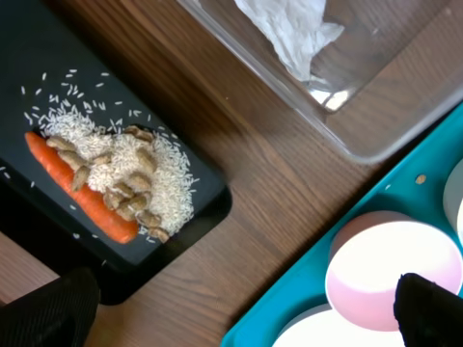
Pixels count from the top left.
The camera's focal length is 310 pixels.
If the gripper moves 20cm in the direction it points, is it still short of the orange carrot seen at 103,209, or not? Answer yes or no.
No.

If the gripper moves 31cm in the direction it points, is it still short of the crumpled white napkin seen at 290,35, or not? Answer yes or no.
No.

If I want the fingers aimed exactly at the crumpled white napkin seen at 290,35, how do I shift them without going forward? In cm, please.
3.0cm to the right and 6.4cm up.

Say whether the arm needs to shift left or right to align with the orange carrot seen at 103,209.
Left, I think.

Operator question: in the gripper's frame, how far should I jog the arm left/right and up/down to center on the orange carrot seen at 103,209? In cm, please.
You'd move 13.1cm to the left and 8.0cm down.

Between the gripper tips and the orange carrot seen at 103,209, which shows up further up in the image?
The orange carrot seen at 103,209 is further up in the image.

